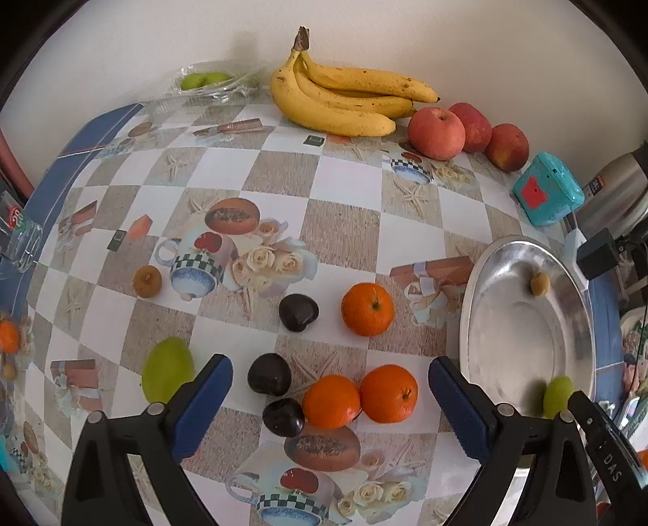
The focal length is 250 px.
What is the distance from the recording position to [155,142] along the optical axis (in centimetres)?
24.0

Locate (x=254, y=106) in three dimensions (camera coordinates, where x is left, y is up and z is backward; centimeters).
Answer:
(10.8, 26.2, -28.4)

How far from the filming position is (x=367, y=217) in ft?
0.712

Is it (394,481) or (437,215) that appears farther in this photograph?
(437,215)

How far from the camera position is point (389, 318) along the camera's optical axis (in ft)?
0.534

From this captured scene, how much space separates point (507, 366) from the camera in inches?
7.05

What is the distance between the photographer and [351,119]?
237mm

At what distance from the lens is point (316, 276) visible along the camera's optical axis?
193 millimetres

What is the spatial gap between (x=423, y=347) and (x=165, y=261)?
22.9 centimetres

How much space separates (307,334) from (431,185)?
20.6 cm

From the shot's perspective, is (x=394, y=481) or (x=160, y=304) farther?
(x=160, y=304)

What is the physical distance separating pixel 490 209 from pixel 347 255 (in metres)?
0.199

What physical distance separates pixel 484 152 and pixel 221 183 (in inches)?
14.99

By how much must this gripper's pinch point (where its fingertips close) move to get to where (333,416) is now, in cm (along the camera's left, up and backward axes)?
(-0.3, -4.2, -0.1)

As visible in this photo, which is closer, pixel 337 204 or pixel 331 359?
pixel 331 359

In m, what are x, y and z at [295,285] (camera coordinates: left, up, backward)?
(0.025, -0.001, -0.189)

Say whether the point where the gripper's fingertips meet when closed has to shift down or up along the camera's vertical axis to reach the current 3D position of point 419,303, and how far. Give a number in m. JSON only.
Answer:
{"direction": "up", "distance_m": 0.020}

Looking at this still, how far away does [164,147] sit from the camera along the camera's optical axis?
0.235 meters

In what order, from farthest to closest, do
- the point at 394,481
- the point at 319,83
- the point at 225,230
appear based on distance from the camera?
the point at 319,83 > the point at 225,230 > the point at 394,481

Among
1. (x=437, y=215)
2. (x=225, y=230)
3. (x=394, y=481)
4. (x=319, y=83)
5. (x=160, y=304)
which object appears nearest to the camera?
(x=394, y=481)

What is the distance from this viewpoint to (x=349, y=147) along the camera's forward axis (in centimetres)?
25.2

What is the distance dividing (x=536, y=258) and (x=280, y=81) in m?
0.365

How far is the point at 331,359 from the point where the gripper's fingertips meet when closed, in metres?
0.046

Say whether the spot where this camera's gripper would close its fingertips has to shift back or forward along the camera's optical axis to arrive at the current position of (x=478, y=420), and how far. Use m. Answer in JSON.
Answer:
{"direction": "back", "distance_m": 0.068}

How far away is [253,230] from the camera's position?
0.668ft

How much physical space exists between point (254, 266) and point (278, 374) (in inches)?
3.47

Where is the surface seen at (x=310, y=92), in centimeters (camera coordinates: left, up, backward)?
(2.2, 24.3, -24.5)
